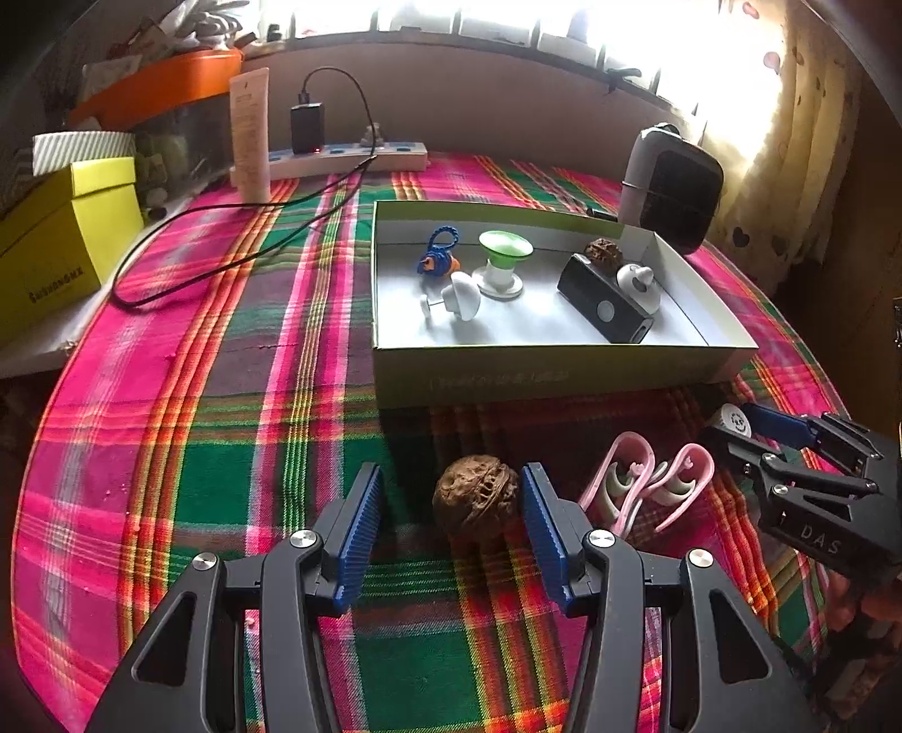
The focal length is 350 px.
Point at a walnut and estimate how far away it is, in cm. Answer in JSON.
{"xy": [474, 499], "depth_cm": 10.5}
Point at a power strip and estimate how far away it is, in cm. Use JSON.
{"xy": [393, 156], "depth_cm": 34.7}
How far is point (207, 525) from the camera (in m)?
0.10
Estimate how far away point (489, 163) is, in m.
0.44
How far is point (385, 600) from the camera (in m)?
0.10
